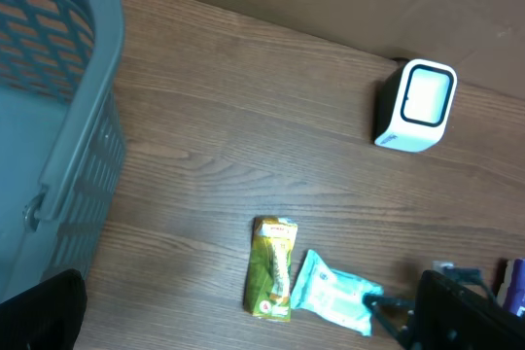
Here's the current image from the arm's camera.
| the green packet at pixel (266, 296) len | 132mm |
